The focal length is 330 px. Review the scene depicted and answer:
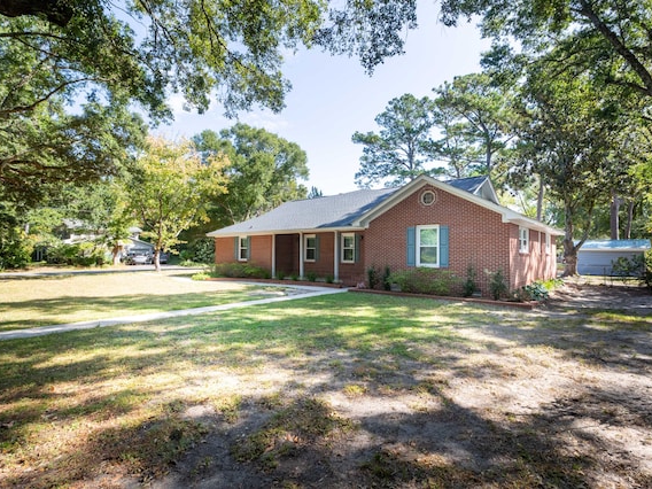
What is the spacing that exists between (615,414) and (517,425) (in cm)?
116

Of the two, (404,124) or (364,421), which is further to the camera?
(404,124)

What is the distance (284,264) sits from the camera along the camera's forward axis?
789 inches

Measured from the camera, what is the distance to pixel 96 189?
27830mm

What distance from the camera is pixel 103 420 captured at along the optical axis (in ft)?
10.7

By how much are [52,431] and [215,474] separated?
178 cm

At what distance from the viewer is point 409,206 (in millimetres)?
13627

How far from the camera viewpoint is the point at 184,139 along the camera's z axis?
80.4 feet

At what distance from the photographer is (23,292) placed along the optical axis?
13.4 metres

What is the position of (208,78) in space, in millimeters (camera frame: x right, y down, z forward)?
(-3235, -4584, 9328)

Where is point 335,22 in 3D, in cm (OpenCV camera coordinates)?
(24, -512, 770)

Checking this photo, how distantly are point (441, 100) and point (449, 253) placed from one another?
2101 cm

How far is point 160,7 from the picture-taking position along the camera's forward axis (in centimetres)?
806

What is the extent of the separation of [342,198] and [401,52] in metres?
12.9

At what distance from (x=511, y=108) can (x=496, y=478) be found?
22.5 metres

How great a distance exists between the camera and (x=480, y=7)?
920cm

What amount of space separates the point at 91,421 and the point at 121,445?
673mm

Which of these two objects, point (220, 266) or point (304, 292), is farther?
point (220, 266)

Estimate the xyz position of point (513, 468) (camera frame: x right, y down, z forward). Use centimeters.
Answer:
(142, 170, 249)

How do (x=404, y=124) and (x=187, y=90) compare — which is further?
(x=404, y=124)

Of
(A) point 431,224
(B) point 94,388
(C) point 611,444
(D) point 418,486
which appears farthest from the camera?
(A) point 431,224

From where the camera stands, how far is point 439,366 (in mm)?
4792

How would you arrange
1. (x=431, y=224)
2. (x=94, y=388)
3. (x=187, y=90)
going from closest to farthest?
(x=94, y=388) < (x=187, y=90) < (x=431, y=224)
